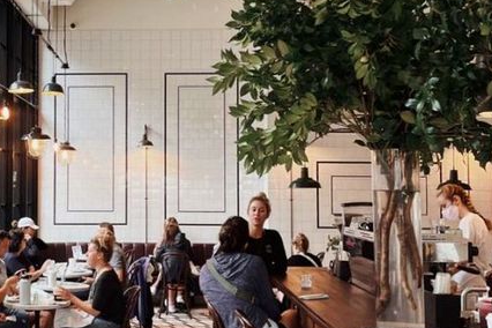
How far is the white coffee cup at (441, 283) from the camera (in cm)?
350.2
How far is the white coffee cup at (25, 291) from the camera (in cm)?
644.9
